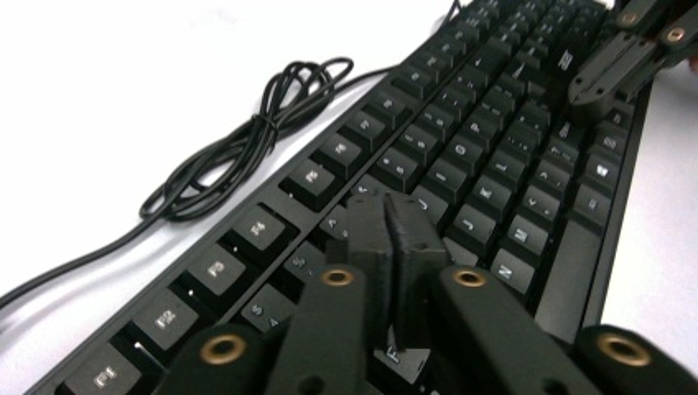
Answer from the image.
Input: From the camera, how far is the keyboard near [460, 155]?
Options: 37cm | 24cm | 16cm
Output: 16cm
Input: From the camera, how far is the point at [132, 193]?
Options: 7cm | 4cm | 30cm | 15cm
Output: 15cm
Input: From the camera, how far is the point at [120, 83]?
Options: 31cm | 19cm
Output: 19cm
Input: From the camera, how far is the point at [547, 185]?
Options: 8cm | 15cm
Output: 15cm
Input: From the camera, how far is the point at [567, 58]?
Options: 15cm | 23cm
Output: 23cm
Input: From the camera, how far is the point at [326, 46]?
Options: 49cm | 5cm | 11cm | 23cm
Output: 23cm
Input: What's the distance to the point at [642, 125] from the camera position?
Options: 156cm | 20cm | 39cm | 78cm
Output: 20cm
